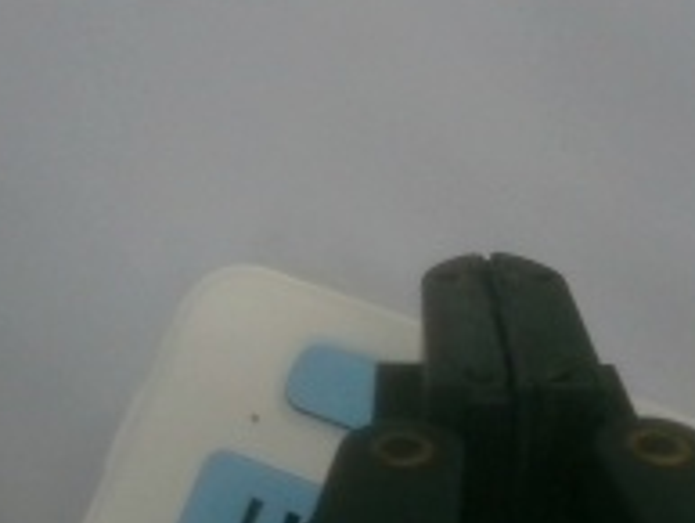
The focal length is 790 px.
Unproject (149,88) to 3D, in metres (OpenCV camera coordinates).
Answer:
(-0.044, -0.039, 0.182)

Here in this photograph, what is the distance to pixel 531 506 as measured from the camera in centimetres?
7.8

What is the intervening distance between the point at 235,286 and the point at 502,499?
0.073 m

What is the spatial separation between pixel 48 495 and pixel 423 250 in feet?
0.296

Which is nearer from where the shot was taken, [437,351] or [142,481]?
[437,351]

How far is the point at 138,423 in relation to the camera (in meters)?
0.134

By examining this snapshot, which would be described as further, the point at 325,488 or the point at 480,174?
the point at 480,174

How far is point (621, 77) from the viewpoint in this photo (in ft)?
0.574

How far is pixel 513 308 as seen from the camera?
0.297ft

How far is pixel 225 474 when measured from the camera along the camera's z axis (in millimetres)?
130

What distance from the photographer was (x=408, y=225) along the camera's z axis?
169 mm

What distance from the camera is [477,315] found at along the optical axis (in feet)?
0.298

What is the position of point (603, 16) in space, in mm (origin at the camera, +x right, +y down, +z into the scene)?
(60, -58, 179)

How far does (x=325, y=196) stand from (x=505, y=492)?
0.342 ft

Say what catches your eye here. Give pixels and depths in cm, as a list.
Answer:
- power strip [199,376]: 13.5 cm

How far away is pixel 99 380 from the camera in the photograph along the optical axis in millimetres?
166

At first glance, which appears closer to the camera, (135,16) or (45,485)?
(45,485)

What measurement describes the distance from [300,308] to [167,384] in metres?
0.026
